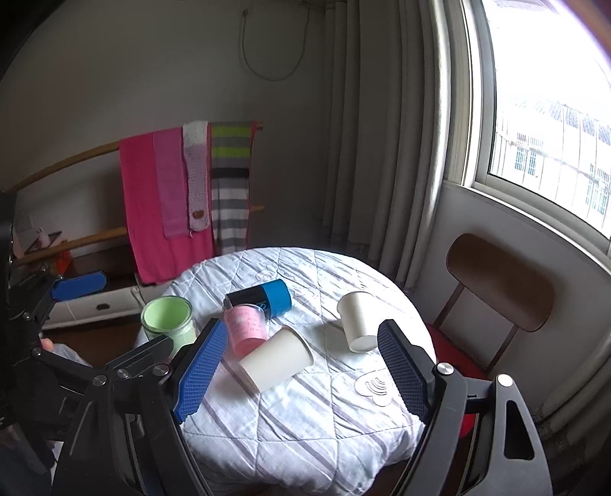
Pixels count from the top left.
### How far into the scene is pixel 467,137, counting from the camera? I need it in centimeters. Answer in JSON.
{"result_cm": 62.4}

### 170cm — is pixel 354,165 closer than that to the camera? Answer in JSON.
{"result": true}

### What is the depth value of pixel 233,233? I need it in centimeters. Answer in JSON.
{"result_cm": 123.1}

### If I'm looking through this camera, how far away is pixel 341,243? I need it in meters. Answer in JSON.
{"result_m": 1.404}

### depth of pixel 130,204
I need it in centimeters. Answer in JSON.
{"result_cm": 93.2}

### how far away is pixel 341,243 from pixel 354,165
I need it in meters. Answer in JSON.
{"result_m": 0.474}

